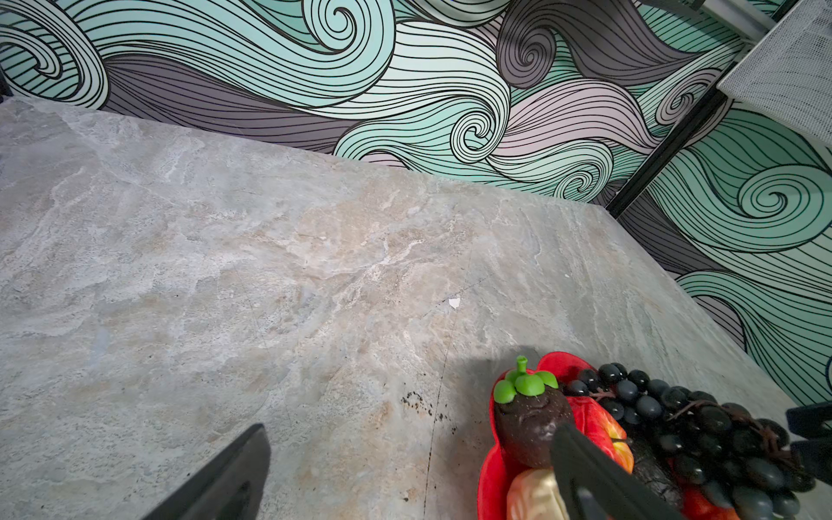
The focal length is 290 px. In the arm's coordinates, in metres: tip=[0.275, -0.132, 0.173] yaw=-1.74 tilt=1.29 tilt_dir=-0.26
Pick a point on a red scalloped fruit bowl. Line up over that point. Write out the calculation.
Red scalloped fruit bowl: pixel (498, 472)
Where the gripper would land: below the image
Gap right in the image ≈ 0.115 m
Gap up in the image ≈ 0.027 m
Image right, in the arm's axes = (cos(yaw), sin(yaw)) = (cos(-1.74), sin(-1.74)) = (-0.168, -0.986)
Image up, in the arm's axes = (-sin(yaw), cos(yaw)) = (0.986, -0.168)
Move = gap right × image right + gap up × image up = 0.115 × (-0.168, -0.986) + 0.027 × (0.986, -0.168) = (0.007, -0.118) m
Goal = tip + move = (0.275, -0.132) + (0.007, -0.118) = (0.282, -0.250) m
Distance to move = √(0.007² + (-0.118)²) = 0.118 m
Already lined up (within 0.02 m)? 0.118 ≥ 0.02, so no
